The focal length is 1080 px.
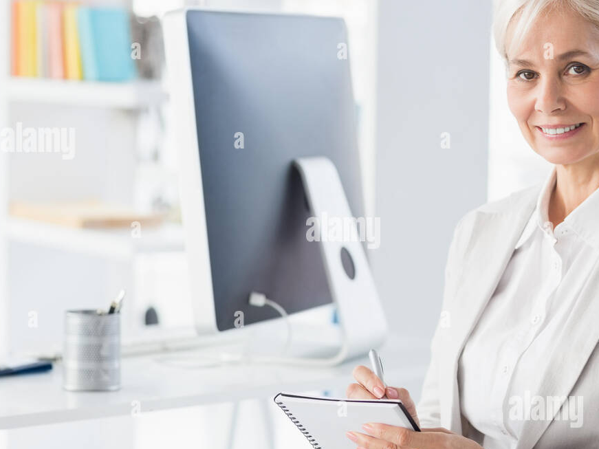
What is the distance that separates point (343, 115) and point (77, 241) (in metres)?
1.45

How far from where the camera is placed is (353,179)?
7.21ft

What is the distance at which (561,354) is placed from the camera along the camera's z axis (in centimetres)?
148

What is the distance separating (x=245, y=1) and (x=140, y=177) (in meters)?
0.83

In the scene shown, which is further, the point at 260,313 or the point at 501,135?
the point at 501,135

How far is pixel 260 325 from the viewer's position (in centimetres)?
229

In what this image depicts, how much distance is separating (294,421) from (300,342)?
702 millimetres

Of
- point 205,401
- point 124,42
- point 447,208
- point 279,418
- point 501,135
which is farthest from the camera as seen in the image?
point 501,135

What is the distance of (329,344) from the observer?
219 cm

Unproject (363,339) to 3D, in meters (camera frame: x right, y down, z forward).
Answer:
(0.12, 0.22, 2.03)

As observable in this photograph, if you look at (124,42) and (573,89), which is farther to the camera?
(124,42)

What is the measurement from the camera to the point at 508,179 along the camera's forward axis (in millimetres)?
6072

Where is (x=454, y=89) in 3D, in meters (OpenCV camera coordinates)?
(0.36, -0.31, 2.51)

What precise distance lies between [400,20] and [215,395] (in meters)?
1.04

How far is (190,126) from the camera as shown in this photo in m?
1.82

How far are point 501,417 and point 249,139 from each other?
2.21 ft

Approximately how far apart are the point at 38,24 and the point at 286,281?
1999 millimetres

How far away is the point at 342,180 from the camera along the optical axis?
2157mm

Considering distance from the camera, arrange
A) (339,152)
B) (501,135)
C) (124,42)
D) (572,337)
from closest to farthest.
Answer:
(572,337), (339,152), (124,42), (501,135)

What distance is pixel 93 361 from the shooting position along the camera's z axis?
1.76 meters

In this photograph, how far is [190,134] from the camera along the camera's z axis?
1.82 metres

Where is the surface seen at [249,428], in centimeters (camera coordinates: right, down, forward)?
(-11, 43, 229)

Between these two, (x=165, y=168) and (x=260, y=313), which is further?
(x=165, y=168)
